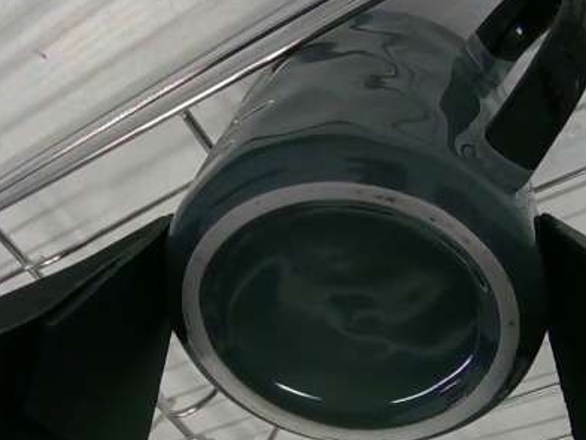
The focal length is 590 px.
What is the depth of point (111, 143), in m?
0.244
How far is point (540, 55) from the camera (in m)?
0.129
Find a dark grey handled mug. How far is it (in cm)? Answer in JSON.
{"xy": [357, 279], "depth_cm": 11.8}
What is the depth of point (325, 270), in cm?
11.8
